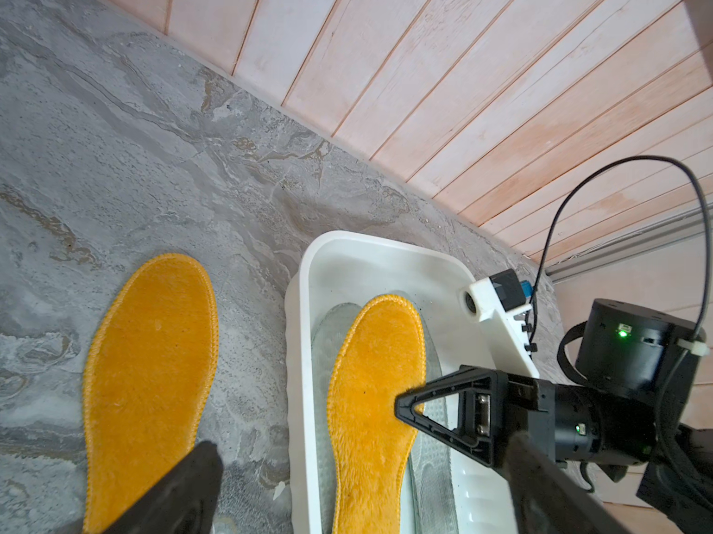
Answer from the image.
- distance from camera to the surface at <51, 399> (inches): 8
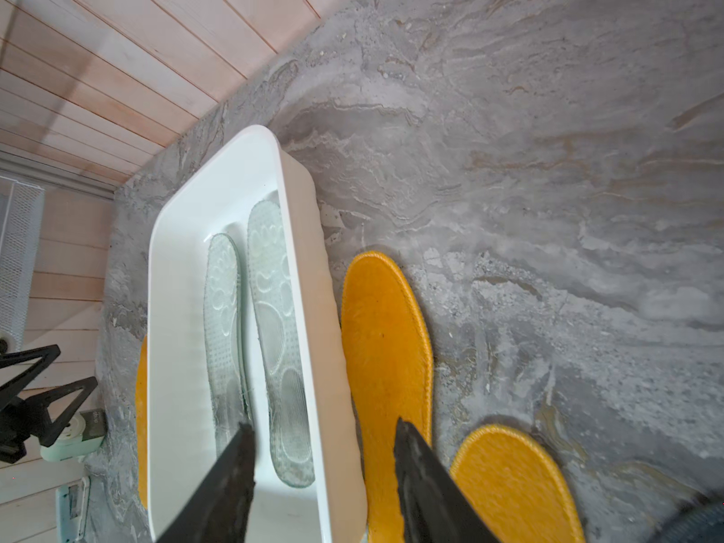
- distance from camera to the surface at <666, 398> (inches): 7
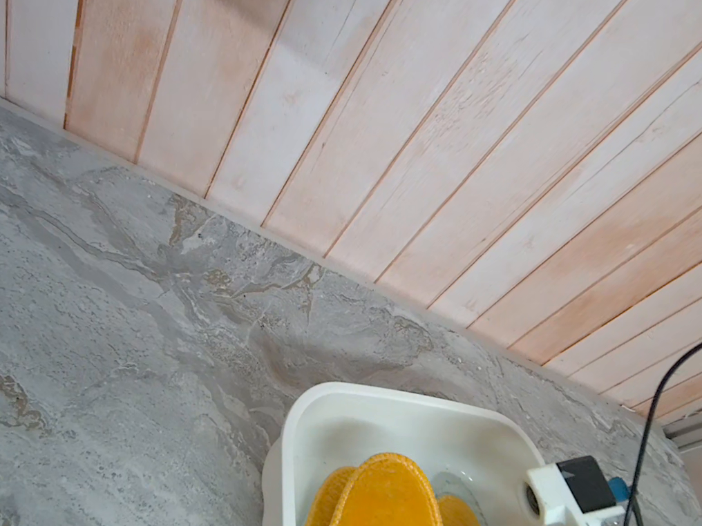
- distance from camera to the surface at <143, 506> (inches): 10
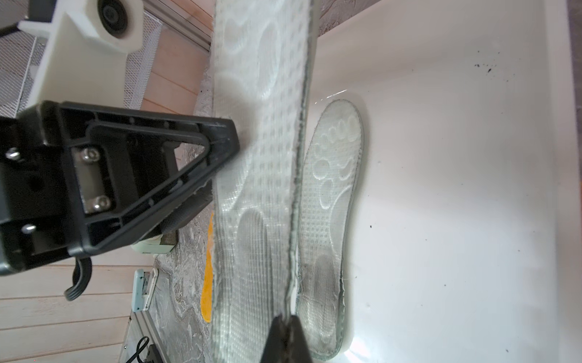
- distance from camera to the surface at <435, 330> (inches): 7
